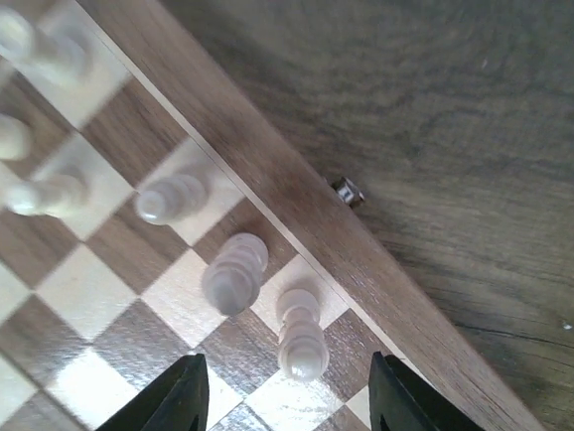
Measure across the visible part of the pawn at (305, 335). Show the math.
Actual size ~ 1.3 cm
Edge pixels: (280, 336), (323, 335)
Size in the image = sqrt((323 - 280)**2 + (336 - 335)**2) = 43 px
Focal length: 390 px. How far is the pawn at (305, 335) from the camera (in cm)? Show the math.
Depth = focal length * actual size / size in the image = 390 * 1.3 / 43 = 11.8 cm
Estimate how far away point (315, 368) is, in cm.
11.0
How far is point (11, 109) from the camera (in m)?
0.144
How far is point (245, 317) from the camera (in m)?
0.157
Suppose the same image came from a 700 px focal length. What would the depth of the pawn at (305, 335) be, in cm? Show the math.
Depth = focal length * actual size / size in the image = 700 * 1.3 / 43 = 21.2 cm
